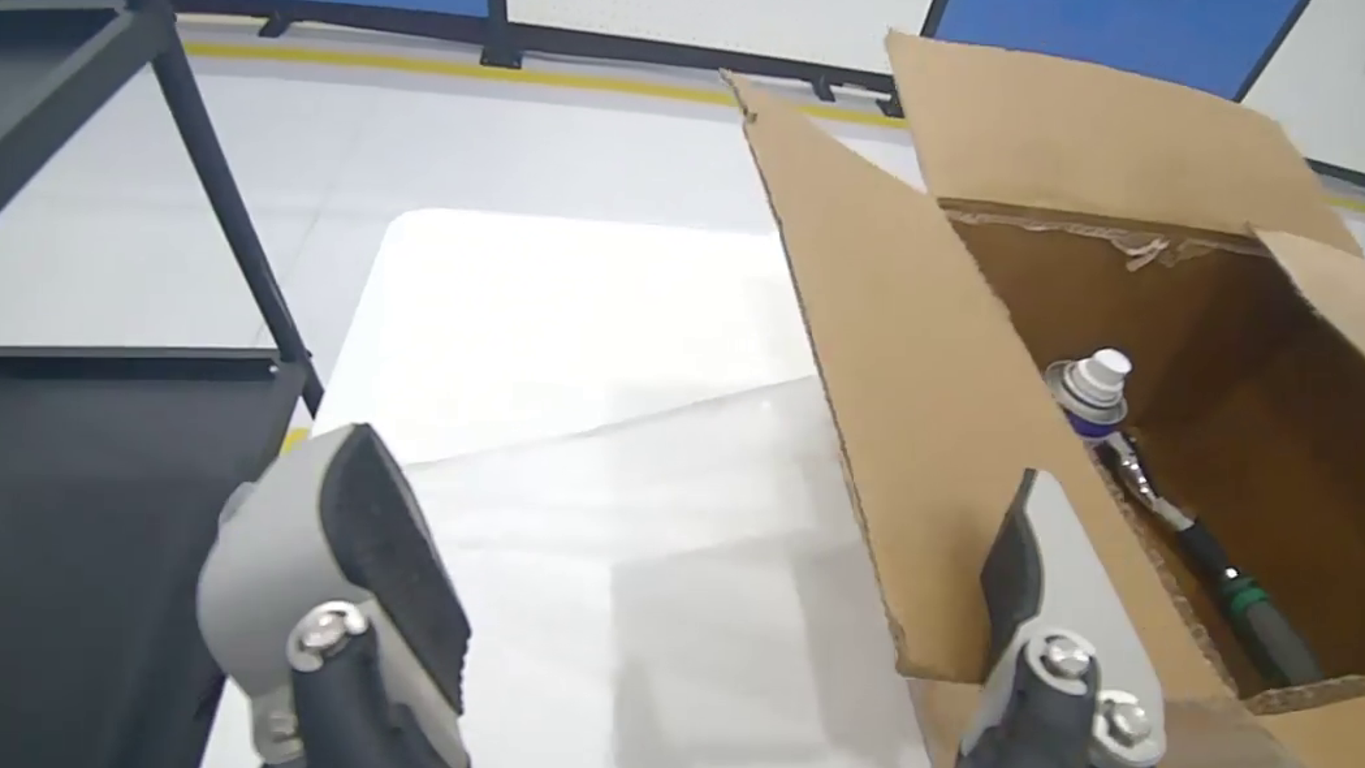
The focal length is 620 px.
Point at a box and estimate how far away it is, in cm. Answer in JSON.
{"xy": [894, 380], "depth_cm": 17.6}
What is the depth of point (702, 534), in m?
0.343
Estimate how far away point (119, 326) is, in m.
1.077
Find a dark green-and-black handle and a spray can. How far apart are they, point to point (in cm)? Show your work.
Dark green-and-black handle: pixel (1210, 557), depth ≈ 35.3 cm
Spray can: pixel (1100, 385), depth ≈ 29.8 cm
Gap across the image ≈ 14.2 cm
Depth gap = 35.3 - 29.8 = 5.5 cm
Distance = sqrt(gap across the image^2 + depth gap^2) = sqrt(14.2^2 + 5.5^2) = 15.2 cm
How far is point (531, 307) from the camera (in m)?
0.431
